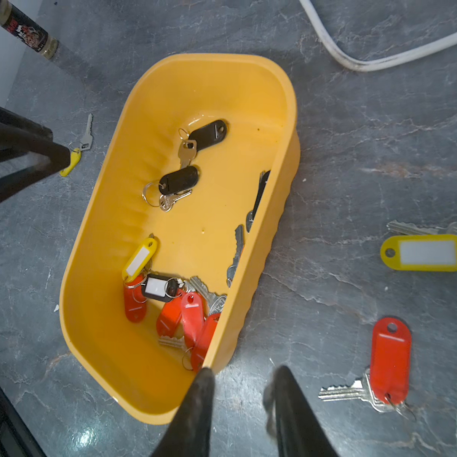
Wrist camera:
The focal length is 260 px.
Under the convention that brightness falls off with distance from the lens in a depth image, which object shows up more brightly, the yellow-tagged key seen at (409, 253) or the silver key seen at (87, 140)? the yellow-tagged key
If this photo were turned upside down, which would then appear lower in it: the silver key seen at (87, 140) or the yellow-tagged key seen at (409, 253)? the silver key
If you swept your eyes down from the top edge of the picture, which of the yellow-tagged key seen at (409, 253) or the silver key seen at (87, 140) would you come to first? the silver key
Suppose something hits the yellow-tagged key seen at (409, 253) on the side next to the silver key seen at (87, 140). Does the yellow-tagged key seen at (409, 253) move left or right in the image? right
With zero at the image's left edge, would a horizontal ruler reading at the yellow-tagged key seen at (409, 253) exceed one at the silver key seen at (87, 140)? yes
